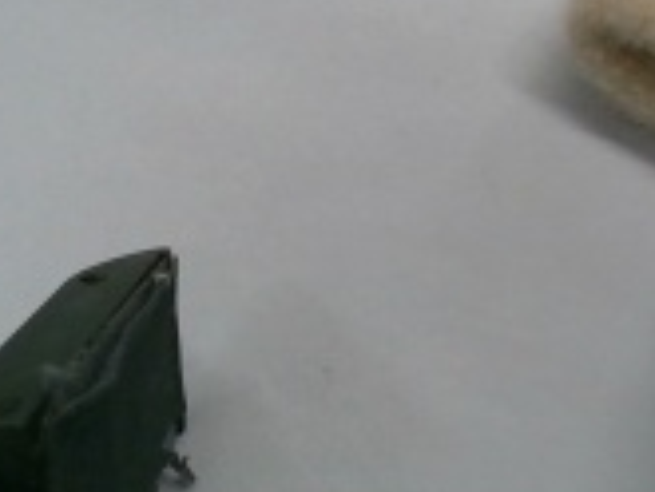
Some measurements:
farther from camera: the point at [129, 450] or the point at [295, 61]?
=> The point at [295, 61].
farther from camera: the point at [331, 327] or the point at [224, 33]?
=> The point at [224, 33].
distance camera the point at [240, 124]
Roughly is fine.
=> 13 centimetres.
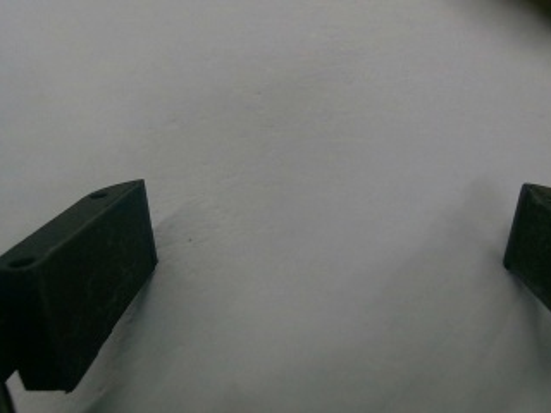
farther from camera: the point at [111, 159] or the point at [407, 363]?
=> The point at [111, 159].
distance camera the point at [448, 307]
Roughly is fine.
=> 9 centimetres.
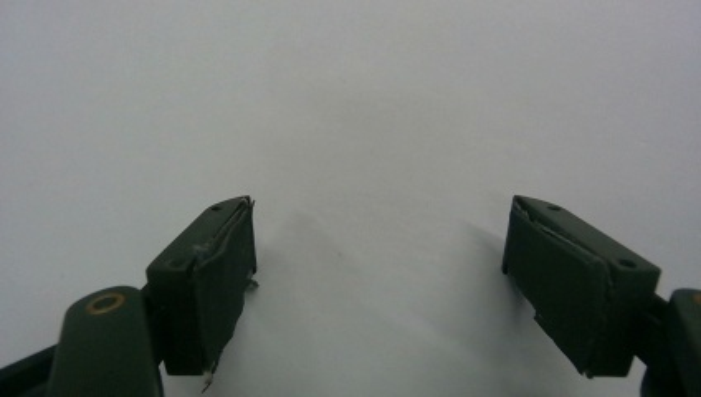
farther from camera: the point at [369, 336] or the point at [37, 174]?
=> The point at [37, 174].
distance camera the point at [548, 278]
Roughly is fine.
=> 7 centimetres.
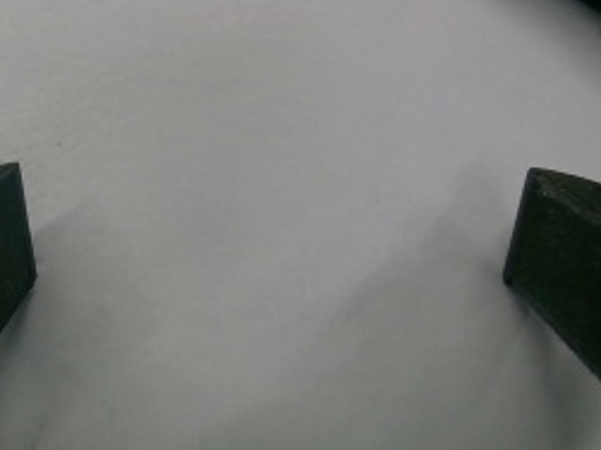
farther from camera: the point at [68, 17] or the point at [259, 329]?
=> The point at [68, 17].
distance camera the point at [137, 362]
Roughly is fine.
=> 9 centimetres.
